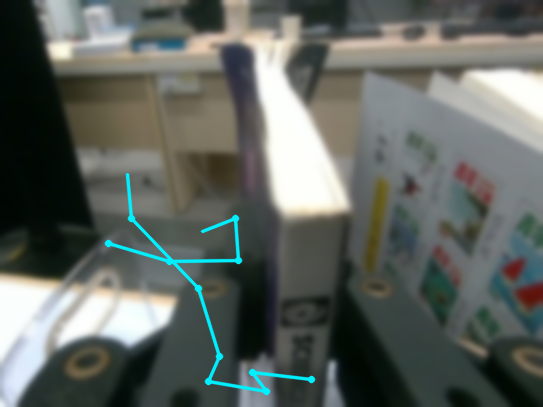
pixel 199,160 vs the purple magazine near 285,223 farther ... pixel 199,160
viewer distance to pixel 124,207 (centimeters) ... 183
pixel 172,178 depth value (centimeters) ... 168
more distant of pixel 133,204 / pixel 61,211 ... pixel 133,204
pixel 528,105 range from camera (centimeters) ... 14
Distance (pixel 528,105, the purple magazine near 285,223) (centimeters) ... 13
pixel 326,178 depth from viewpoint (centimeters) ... 6
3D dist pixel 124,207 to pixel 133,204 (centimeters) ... 5
